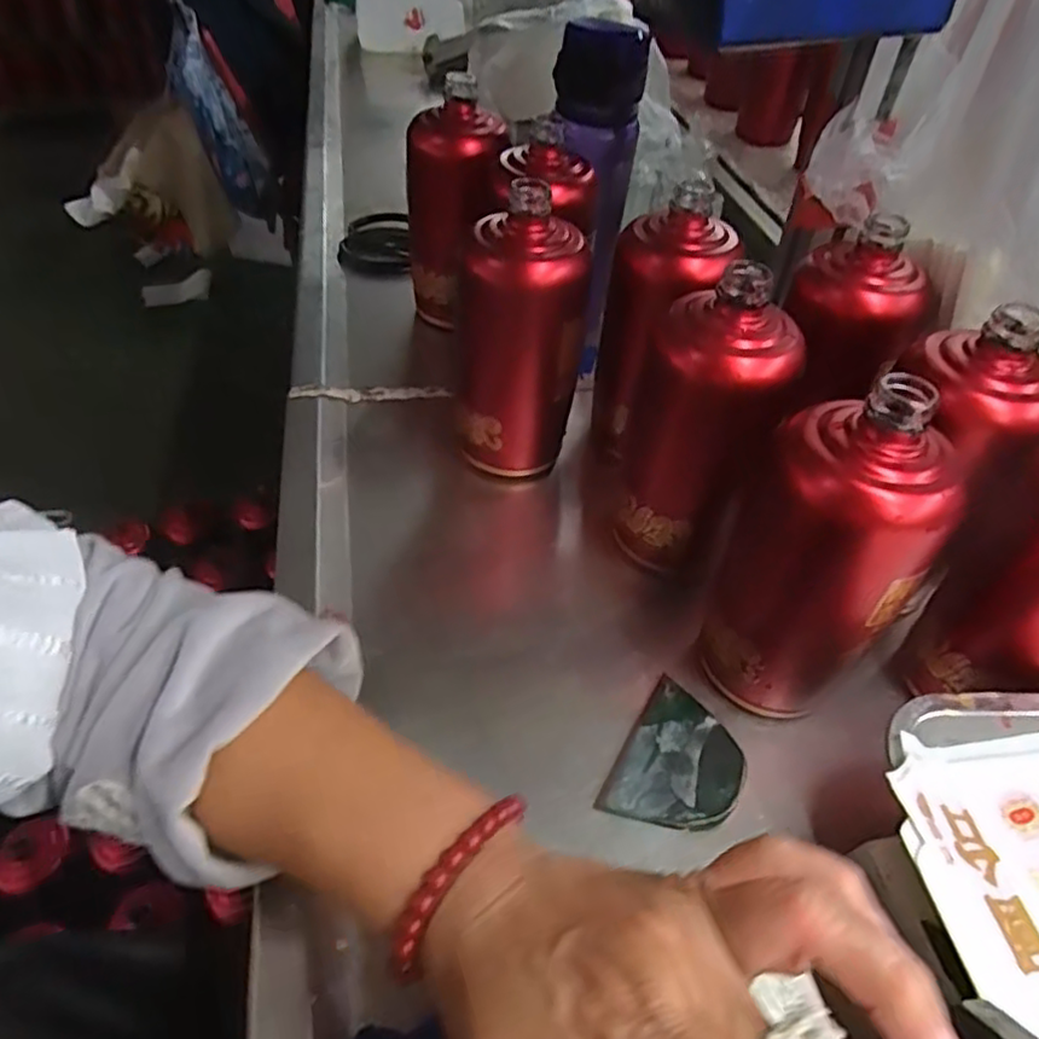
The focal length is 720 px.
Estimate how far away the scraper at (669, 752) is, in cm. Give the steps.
Endpoints: (668, 676), (599, 811)
True span ≈ 7.7 cm
Apparent span = √((668 − 599)² + (811 − 676)²) = 152 px
Depth = focal length × true span ÷ apparent span = 720 × 7.7 ÷ 152 = 36.5 cm
